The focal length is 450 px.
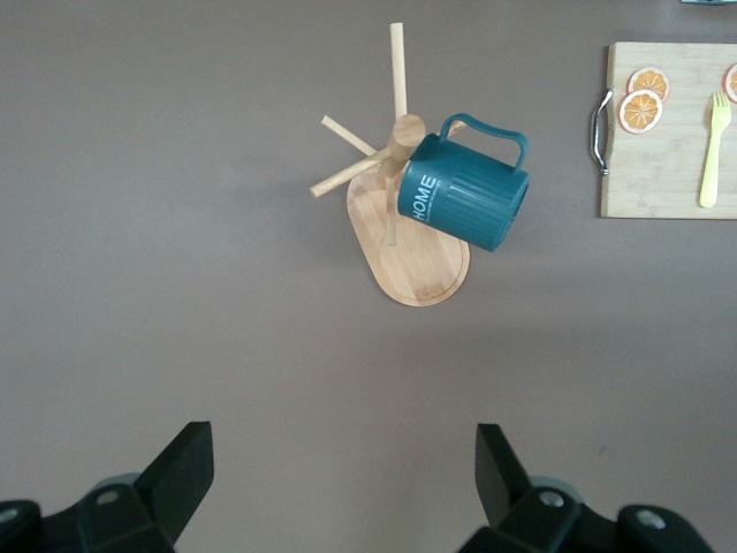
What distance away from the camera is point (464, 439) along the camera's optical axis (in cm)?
66.1

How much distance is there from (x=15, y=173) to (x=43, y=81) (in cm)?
12.8

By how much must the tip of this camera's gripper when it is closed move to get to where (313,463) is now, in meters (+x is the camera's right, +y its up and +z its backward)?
(-0.075, -0.205, -0.490)

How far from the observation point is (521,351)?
65.2 cm

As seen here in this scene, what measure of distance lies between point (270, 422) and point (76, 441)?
0.277 metres

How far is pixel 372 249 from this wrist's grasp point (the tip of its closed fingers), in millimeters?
466

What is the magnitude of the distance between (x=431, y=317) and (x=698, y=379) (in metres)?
0.421

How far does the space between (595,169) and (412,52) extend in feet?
1.007

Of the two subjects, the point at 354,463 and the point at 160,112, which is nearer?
the point at 160,112

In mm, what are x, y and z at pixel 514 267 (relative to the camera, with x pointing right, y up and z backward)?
(204, 20, -641)

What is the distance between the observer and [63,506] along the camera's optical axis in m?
0.642

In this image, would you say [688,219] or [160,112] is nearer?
[160,112]

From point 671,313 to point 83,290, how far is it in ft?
2.783

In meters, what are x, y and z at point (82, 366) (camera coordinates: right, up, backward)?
(-0.409, -0.121, -0.625)

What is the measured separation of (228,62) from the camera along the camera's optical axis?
0.597 m

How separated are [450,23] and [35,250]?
649mm

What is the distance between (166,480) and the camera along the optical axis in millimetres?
120

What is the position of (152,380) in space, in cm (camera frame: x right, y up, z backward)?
(-31.2, -14.1, -63.1)

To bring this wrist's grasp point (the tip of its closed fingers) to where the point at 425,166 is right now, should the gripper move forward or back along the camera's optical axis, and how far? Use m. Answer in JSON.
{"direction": "forward", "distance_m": 0.209}

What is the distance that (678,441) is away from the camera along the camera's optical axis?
67.6 centimetres

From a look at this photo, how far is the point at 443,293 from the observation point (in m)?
0.629

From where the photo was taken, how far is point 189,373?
2.076ft

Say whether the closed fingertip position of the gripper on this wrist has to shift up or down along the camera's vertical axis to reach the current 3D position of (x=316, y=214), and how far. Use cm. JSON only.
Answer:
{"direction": "up", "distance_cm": 15.5}

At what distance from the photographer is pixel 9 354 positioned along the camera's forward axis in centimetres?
61.8
